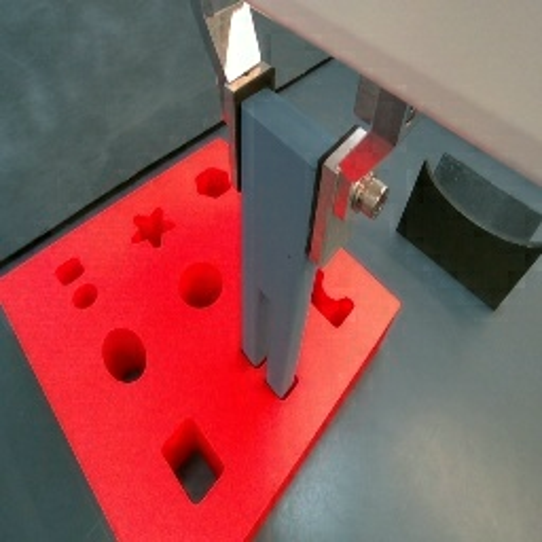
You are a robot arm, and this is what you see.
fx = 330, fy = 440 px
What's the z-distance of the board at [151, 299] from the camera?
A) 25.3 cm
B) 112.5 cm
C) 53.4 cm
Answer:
A
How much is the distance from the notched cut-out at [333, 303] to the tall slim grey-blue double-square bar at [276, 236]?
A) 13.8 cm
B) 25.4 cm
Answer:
A
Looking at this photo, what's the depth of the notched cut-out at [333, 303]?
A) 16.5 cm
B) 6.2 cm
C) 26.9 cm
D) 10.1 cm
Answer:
C
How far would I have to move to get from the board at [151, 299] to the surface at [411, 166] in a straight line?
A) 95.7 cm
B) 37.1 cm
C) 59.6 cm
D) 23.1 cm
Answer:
B
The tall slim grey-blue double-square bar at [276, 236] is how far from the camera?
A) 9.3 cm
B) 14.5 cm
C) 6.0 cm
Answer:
B
